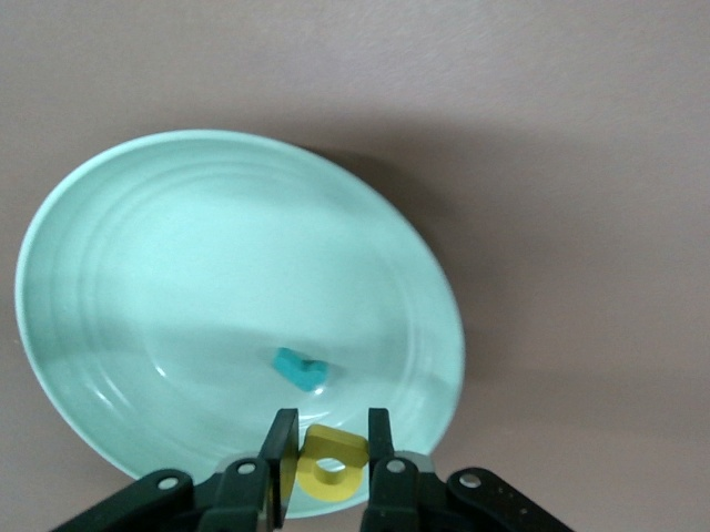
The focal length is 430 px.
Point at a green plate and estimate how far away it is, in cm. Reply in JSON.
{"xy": [90, 222], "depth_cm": 18.2}
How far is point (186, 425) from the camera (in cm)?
23.4
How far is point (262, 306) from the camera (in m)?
0.204
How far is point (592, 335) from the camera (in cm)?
20.1
